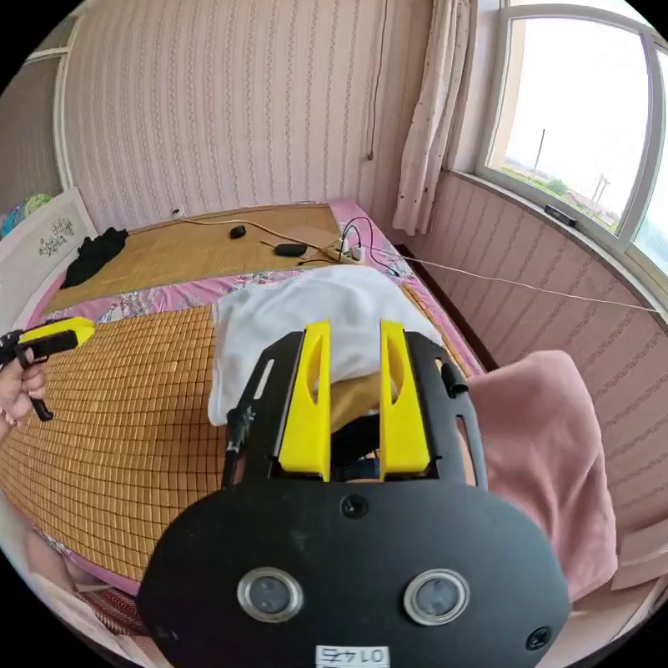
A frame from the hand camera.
Operator: What's the camera depth reading for point (365,342), in m?
Robot: Its depth is about 0.29 m.
Operator: What's the distance from my viewpoint to point (239,155), in m?
Robot: Point (239,155) sits about 1.36 m away.
Operator: Is point (379,208) farther from the camera than point (412,418)?
Robot: yes
